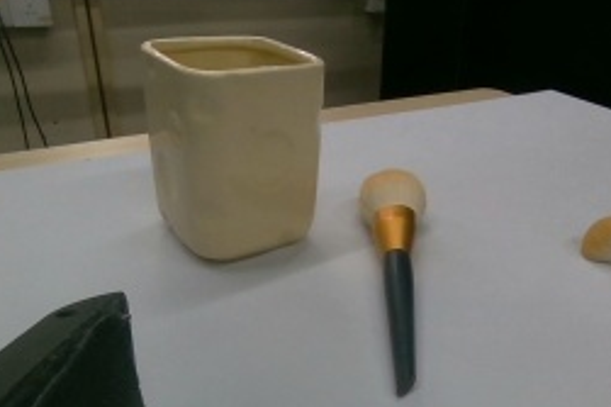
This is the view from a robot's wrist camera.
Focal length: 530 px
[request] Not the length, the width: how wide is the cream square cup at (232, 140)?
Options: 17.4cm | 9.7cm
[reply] 9.7cm
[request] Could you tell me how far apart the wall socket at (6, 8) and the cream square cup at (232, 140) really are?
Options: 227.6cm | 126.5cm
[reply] 126.5cm
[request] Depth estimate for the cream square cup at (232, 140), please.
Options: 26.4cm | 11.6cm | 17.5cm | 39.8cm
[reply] 26.4cm
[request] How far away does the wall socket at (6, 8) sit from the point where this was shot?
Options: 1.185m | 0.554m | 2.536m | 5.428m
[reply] 1.185m
